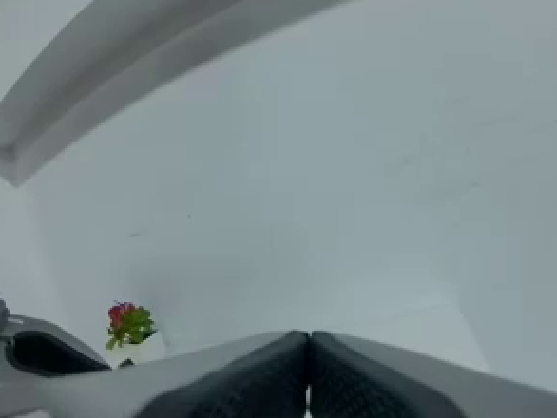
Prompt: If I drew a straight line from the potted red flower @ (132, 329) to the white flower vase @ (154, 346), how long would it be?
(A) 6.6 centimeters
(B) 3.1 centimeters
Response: A

